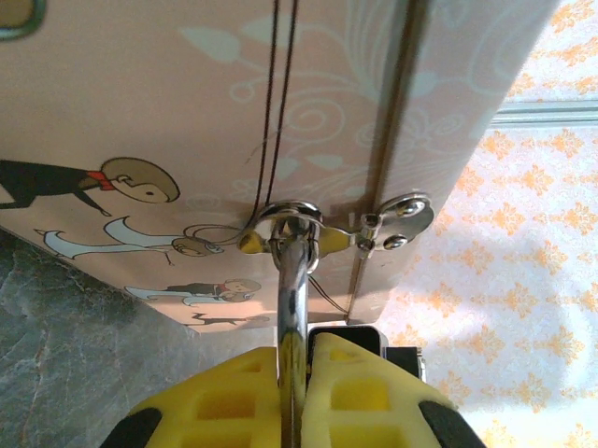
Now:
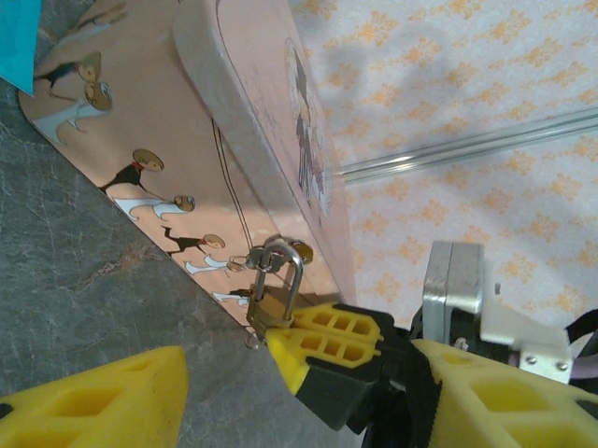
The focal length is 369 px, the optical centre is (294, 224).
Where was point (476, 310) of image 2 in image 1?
moved
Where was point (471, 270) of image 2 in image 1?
moved
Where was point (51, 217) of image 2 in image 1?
out of view
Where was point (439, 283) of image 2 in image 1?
moved
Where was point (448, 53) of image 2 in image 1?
out of view
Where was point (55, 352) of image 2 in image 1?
out of view
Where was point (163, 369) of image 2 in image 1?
on the gripper
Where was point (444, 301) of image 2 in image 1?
moved
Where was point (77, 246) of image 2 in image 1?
out of view
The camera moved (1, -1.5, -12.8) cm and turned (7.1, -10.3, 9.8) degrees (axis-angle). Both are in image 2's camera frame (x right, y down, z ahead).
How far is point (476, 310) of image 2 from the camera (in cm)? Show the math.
Same point in image 1: it moved, so can't triangulate
Depth by eye ≈ 14.4 cm
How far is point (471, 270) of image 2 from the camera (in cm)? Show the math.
Same point in image 1: it moved, so can't triangulate
Depth by eye ≈ 15.9 cm
